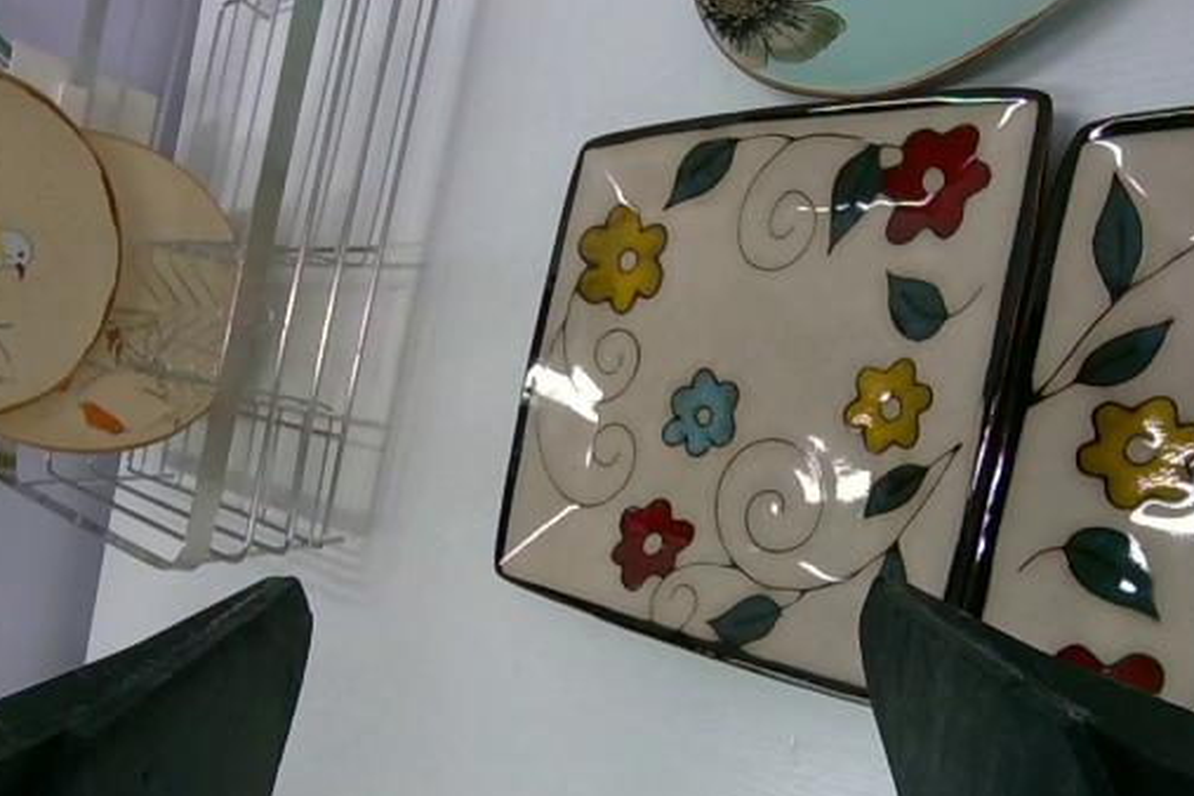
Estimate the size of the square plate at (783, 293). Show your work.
True size ≈ 20.9 cm
Edge pixels: (716, 652), (816, 108)
Size in pixels = √((816 - 716)² + (652 - 108)²) = 553 px
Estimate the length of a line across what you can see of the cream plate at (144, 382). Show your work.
True size ≈ 19.0 cm
Edge pixels: (80, 451), (183, 171)
Size in pixels = √((183 - 80)² + (451 - 171)²) = 298 px
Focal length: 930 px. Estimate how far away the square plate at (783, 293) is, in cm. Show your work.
Distance from the camera = focal length × true size / size in pixels = 930 × 20.9 / 553 = 35.1 cm
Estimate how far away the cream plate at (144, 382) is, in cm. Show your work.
Distance from the camera = focal length × true size / size in pixels = 930 × 19.0 / 298 = 59.3 cm
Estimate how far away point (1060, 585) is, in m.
0.279
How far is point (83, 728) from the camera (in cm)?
8.5
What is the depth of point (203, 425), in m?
0.677
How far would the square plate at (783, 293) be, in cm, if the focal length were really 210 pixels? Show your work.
Distance from the camera = focal length × true size / size in pixels = 210 × 20.9 / 553 = 7.9 cm
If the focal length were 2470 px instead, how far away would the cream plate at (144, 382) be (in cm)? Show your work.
Distance from the camera = focal length × true size / size in pixels = 2470 × 19.0 / 298 = 157.5 cm
